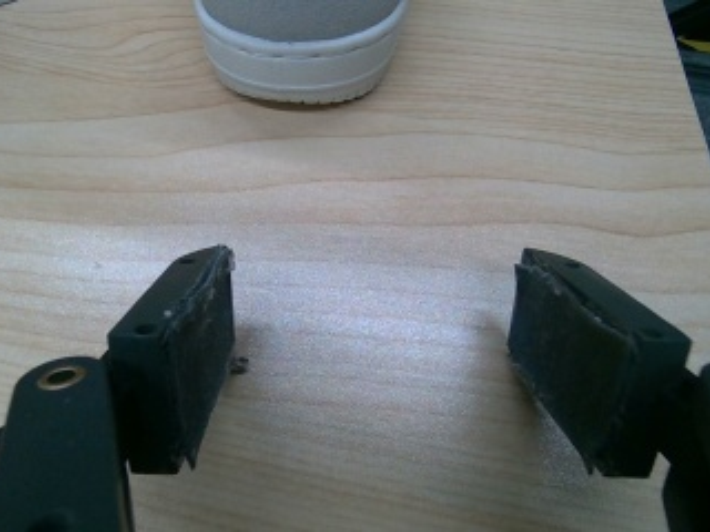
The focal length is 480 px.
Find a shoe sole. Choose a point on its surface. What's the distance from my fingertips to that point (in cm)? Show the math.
Where the fingertips would meet: at (372, 293), depth ≈ 11.2 cm
Shoe sole: at (329, 72), depth ≈ 12.7 cm
Forward = object depth - fingertip depth = 12.7 - 11.2 = 1.5 cm
Right of the fingertips ≈ -1.0 cm
Down from the fingertips ≈ -5.8 cm
Straight-line distance = sqrt(forward^2 + right^2 + down^2) = sqrt(1.5^2 + (-1.0)^2 + (-5.8)^2) = 6.1 cm
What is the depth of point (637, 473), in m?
0.068
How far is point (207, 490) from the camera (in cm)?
9.3
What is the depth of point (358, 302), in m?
0.112
